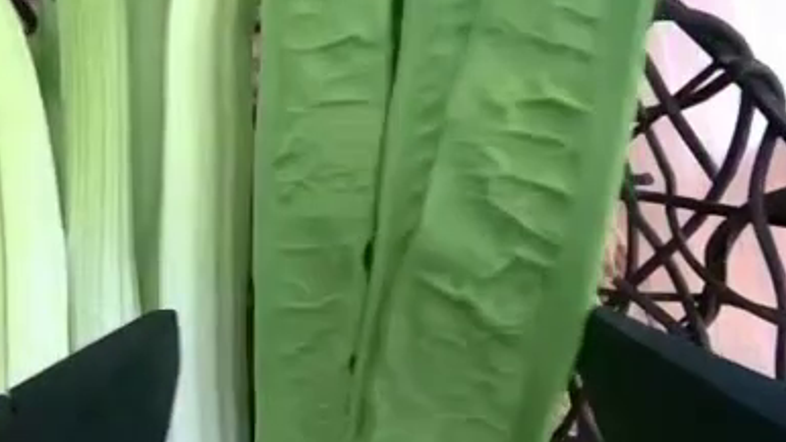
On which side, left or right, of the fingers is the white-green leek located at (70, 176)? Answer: The lateral correction needed for the white-green leek located at (70, 176) is to the left.
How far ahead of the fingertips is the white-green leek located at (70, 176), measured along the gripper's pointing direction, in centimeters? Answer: The remaining forward travel before the fingers are even with the white-green leek located at (70, 176) is 2.4 cm.
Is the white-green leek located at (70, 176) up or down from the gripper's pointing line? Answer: To aim directly at the white-green leek located at (70, 176), the end effector must shift, in its own frame, up.
